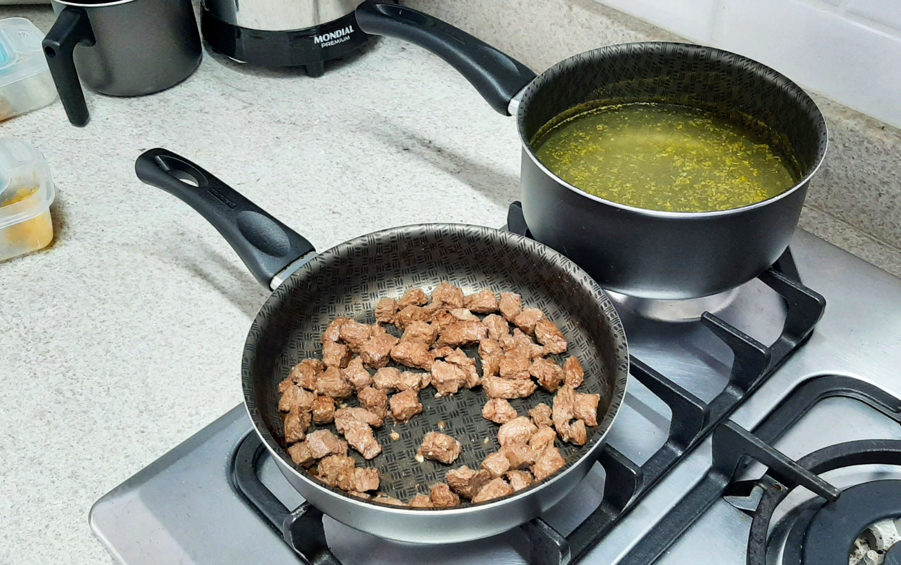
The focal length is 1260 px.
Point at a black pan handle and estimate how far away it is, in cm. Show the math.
Position in the image: (226, 214)
Opposite edges: (142, 154), (293, 262)
Size in pixels = sqrt((293 - 142)^2 + (262 - 154)^2) = 186 px
Actual size: about 12.7 cm
Distance = focal length * actual size / size in pixels = 1260 * 12.7 / 186 = 86.0 cm
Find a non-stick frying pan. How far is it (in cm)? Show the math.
Position in the image: (355, 300)
Opposite edges: (135, 170), (593, 459)
Size in pixels = sqrt((593 - 135)^2 + (459 - 170)^2) = 542 px
Actual size: about 36.6 cm
Distance = focal length * actual size / size in pixels = 1260 * 36.6 / 542 = 85.1 cm
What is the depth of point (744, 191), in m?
0.864
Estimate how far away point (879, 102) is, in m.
0.905
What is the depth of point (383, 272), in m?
0.902
